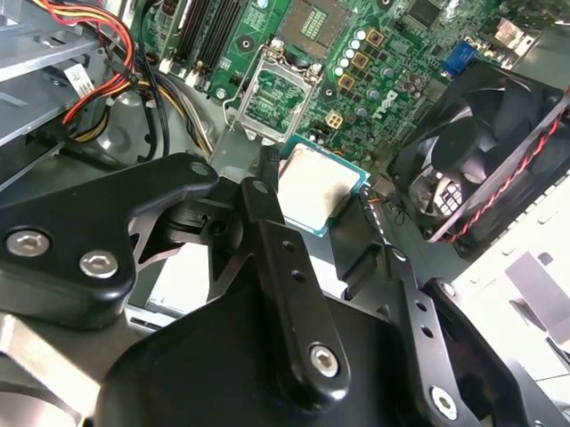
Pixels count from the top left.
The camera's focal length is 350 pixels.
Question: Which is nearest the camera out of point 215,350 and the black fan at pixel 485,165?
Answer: Point 215,350.

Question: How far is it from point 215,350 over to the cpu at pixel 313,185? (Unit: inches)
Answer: 3.8 in.

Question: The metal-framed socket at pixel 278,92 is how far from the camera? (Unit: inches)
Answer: 11.3 in.

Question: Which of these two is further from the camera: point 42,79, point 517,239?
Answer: Point 42,79.

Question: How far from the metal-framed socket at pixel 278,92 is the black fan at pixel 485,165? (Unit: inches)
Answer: 6.5 in.

